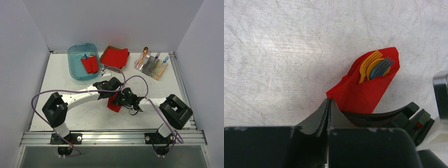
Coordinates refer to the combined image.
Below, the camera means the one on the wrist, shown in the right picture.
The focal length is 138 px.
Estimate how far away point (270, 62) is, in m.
0.220
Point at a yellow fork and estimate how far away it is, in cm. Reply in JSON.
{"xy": [368, 64], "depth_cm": 23.2}
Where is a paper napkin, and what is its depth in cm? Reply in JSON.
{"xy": [364, 94], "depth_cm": 23.0}
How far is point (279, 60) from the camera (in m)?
0.221
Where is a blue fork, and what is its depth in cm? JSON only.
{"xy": [382, 67], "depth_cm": 23.3}
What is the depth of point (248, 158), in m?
0.029
